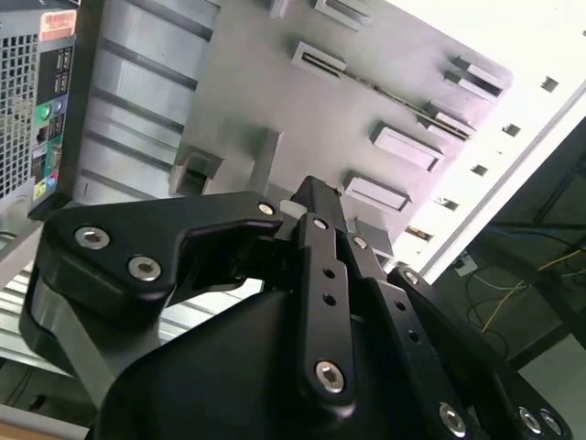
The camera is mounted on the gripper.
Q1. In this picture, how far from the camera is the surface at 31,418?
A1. 0.891 m

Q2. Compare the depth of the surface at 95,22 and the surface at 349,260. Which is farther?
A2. the surface at 95,22

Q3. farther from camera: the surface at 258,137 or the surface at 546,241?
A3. the surface at 546,241

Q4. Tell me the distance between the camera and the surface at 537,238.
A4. 1.280 m

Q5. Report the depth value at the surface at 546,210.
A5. 1.188 m

